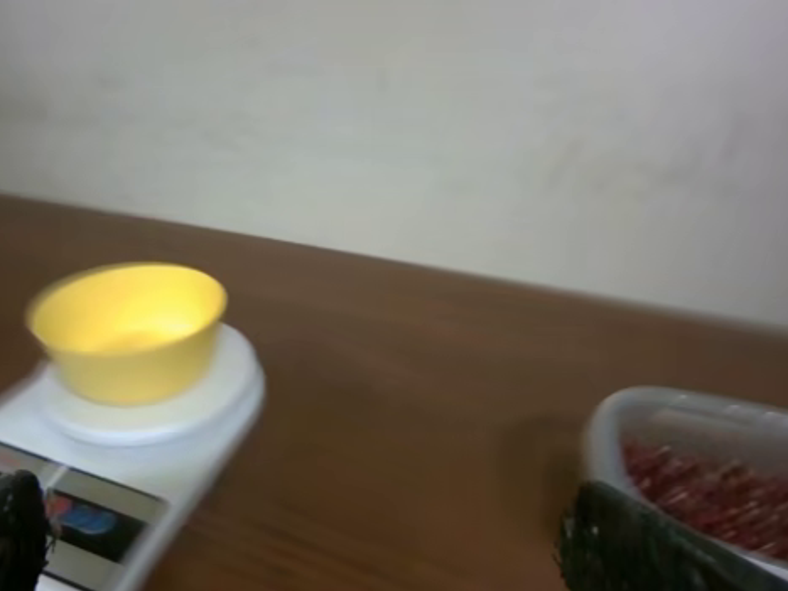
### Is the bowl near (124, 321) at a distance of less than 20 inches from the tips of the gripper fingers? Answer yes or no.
Yes.

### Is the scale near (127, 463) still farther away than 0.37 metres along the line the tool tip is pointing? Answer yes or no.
No.

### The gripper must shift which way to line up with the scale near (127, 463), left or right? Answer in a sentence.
To center on the scale near (127, 463), the arm must translate left.

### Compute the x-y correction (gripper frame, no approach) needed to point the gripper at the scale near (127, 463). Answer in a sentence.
To line the gripper up with the scale near (127, 463) in its own frame, it should move 4.2 inches to the left and 5.6 inches down.

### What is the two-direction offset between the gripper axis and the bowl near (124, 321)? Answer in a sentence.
The alignment correction needed for the bowl near (124, 321) in the end effector's frame is 5.5 inches to the left and 4.2 inches down.

